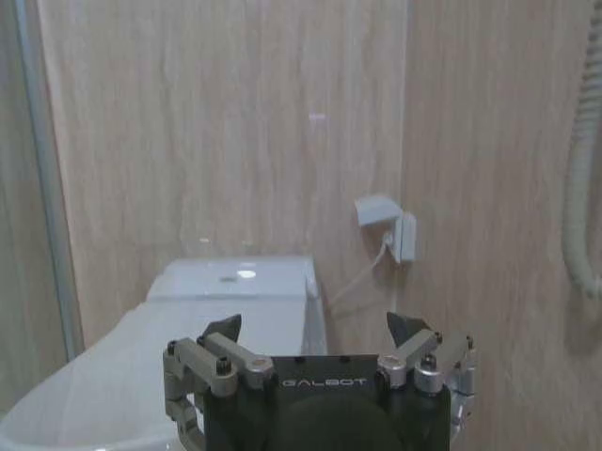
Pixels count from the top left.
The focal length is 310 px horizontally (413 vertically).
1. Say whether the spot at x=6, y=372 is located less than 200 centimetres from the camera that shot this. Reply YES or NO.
YES
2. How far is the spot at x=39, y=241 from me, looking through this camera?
90.6 centimetres
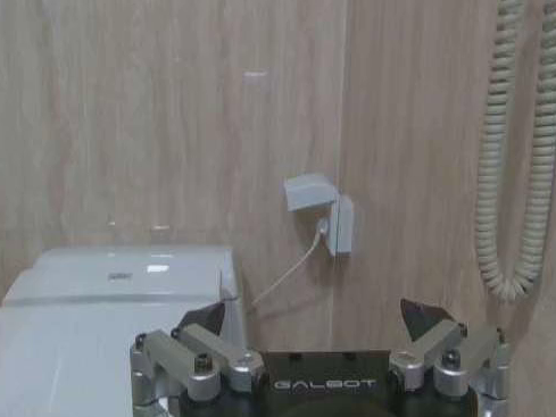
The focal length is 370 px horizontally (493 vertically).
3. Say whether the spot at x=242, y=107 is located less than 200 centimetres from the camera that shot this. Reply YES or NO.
YES
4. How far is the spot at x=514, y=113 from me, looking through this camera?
33.5 centimetres
